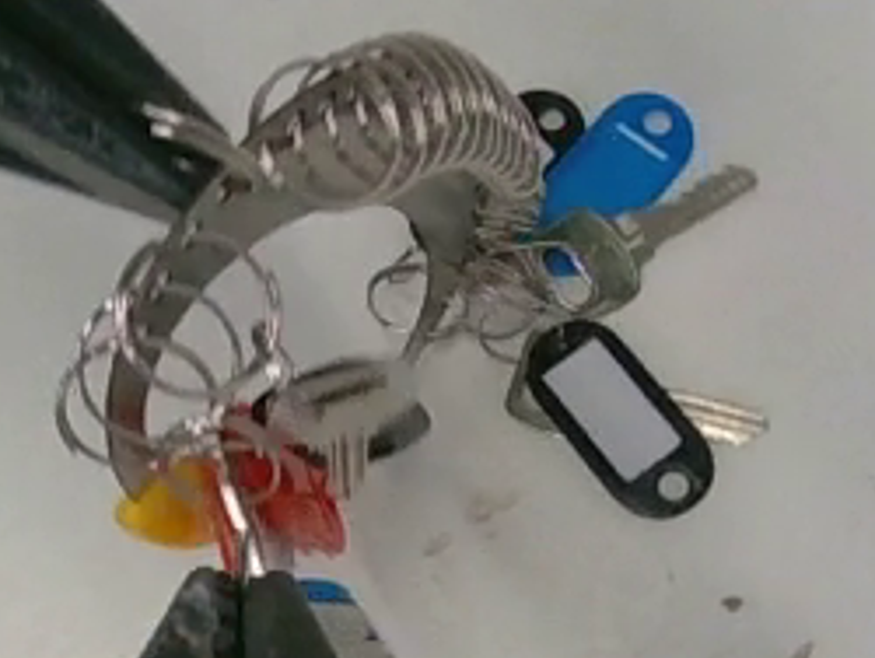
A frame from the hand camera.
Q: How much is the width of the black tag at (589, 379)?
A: 0.021m
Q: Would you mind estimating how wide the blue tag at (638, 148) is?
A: 0.020m
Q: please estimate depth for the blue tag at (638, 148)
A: 0.273m
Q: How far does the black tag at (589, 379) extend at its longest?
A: 0.046m
